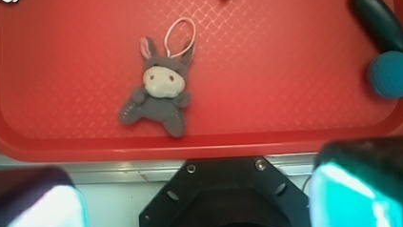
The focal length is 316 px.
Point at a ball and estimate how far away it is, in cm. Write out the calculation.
Position in the image: (391, 74)
Endpoints: (393, 51), (393, 99)
Size in pixels = 99 − 51 = 48 px
Actual size ≈ 4.1 cm
Depth = focal length × actual size / size in pixels = 316 × 4.1 / 48 = 27.0 cm
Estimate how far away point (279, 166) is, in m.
0.275
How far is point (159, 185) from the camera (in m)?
0.279
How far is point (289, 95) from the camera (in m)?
0.287
